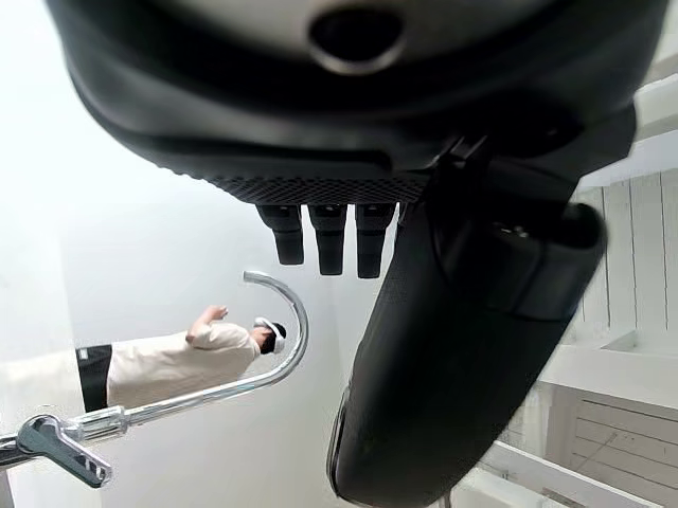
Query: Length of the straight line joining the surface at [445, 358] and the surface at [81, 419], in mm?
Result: 478 mm.
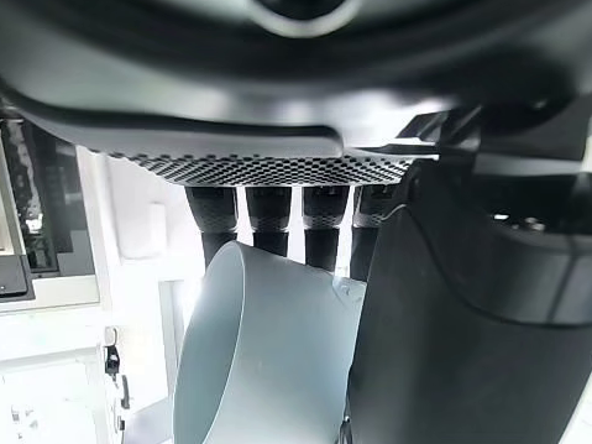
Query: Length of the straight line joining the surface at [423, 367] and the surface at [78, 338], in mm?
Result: 1425 mm.
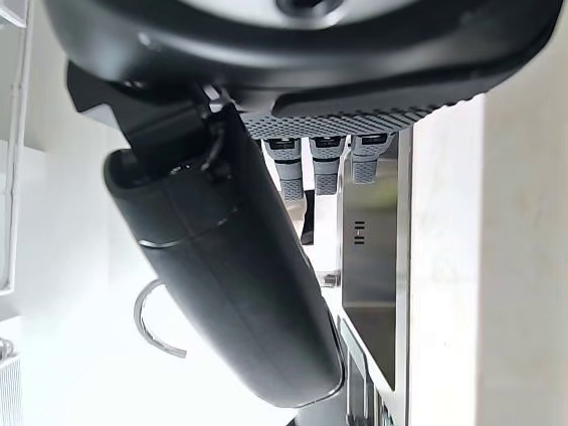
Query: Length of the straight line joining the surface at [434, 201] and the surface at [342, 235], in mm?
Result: 337 mm.
